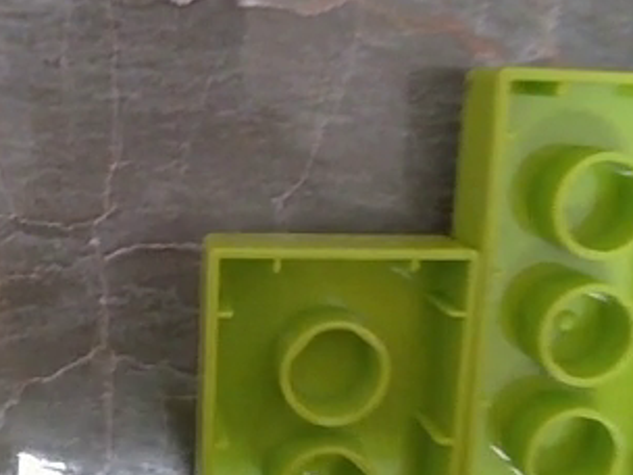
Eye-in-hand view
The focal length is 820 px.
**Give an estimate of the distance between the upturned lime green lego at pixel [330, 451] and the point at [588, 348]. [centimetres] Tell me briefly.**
roughly 3.5 centimeters

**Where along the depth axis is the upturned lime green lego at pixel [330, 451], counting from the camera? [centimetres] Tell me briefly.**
Roughly 10.7 centimeters from the viewpoint.

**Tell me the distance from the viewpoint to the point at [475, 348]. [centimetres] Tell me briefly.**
Around 10.4 centimeters.

